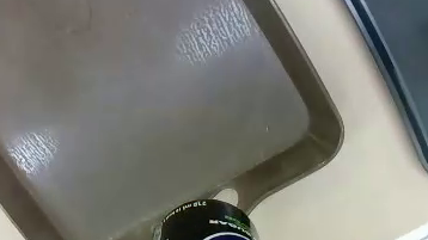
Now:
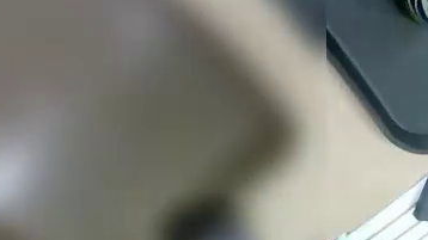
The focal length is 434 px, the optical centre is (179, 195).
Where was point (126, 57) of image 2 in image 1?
[196, 32]
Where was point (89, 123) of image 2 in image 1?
[143, 88]
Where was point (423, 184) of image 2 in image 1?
out of view
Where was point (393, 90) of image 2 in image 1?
out of view
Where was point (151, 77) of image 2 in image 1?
[215, 56]
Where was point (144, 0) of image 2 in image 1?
out of view
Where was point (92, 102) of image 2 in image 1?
[153, 67]
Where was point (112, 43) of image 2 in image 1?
[187, 16]
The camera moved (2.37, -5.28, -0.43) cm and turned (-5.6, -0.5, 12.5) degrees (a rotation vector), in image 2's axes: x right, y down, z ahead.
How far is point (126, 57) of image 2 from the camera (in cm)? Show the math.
In image 1: (196, 32)
Lens distortion: too large to triangulate
Estimated depth ≈ 30.3 cm
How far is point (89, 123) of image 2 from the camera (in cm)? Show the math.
In image 1: (143, 88)
Lens distortion: small
Corrected for the turn = (143, 88) rotated by (5.6, 0.5, -12.5) degrees = (118, 53)
Parallax in y = 53 - 123 = -70 px
Pixels from centre = 53 - 195 = -142 px
Depth = (focal length · move down - pixels from centre · move ahead) / parallax = (434 · (-5.28) - (-142) · (-0.43)) / (-70) = (-2291.52 - 61.06) / (-70) = -2352.58 / (-70) = 33.6 cm
